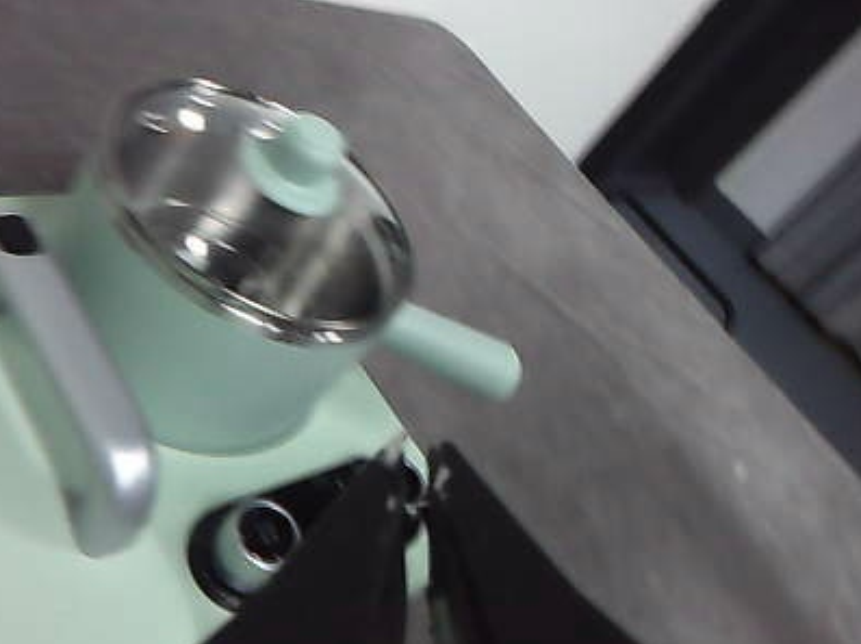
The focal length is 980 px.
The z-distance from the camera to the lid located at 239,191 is 42cm.
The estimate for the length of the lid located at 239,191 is 15cm.
